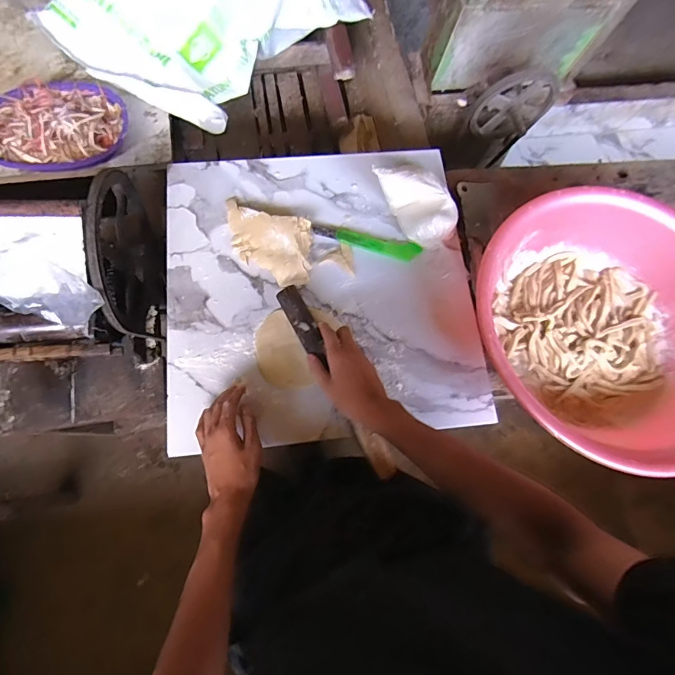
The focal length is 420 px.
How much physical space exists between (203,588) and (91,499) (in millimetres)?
1140

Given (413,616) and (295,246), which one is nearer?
(413,616)

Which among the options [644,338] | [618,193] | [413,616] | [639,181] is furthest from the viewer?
[639,181]

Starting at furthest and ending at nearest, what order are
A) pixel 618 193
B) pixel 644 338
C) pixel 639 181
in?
pixel 639 181 > pixel 644 338 > pixel 618 193

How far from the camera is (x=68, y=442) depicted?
1325 millimetres

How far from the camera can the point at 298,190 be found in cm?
73.8

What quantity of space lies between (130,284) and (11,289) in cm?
16.3

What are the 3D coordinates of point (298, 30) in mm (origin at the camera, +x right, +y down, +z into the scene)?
(-97, -758, 1003)

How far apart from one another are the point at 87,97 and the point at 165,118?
0.17 meters

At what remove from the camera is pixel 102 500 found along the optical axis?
1327 millimetres

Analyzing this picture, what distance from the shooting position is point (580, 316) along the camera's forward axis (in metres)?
0.73

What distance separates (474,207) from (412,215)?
6.21 inches

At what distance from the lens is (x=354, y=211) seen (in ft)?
2.44

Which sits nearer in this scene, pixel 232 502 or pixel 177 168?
pixel 232 502

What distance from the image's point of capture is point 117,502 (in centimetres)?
134.1

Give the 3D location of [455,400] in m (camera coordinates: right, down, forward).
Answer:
(0.183, 0.097, 0.679)

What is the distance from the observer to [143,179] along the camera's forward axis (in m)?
0.97

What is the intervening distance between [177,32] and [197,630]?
1.14 metres

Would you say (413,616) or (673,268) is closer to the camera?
(413,616)

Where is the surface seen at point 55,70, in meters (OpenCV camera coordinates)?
(-0.695, -0.659, 0.975)

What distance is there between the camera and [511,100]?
1.02m

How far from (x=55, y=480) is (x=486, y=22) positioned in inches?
66.66

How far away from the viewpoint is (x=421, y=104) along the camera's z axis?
107.4 cm
